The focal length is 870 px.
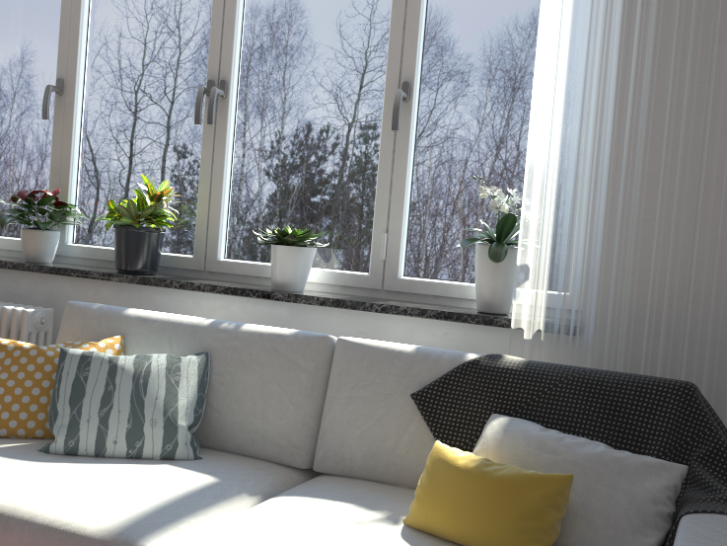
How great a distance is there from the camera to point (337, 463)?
253 centimetres

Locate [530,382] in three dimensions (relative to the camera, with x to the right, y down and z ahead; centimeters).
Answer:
(45, 30, 236)

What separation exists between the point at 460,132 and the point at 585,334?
90 cm

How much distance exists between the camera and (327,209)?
3.28m

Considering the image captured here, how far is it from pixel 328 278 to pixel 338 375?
708mm

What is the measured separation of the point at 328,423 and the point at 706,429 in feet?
3.41

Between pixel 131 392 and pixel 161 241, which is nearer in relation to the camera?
pixel 131 392

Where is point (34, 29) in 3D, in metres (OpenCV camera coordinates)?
(-1.43, -1.06, 3.85)

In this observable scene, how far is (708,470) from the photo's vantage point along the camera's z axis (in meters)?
2.14

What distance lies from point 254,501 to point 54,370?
2.67 feet

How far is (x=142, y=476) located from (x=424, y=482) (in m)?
0.78

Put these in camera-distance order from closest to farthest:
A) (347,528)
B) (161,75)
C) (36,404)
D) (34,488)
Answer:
1. (347,528)
2. (34,488)
3. (36,404)
4. (161,75)

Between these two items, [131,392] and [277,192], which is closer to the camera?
[131,392]

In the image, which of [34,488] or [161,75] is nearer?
[34,488]

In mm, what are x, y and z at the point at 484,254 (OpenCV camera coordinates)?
(392, -60, 2818)

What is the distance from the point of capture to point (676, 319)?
2.46 metres

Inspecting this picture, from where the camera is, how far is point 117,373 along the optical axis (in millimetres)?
2580

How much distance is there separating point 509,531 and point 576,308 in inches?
35.7

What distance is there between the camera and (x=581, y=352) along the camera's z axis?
257 cm

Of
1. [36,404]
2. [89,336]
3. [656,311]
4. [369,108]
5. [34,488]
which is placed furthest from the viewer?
[369,108]

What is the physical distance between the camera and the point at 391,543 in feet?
6.46

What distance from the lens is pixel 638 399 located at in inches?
88.8

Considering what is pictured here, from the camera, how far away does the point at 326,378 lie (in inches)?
105
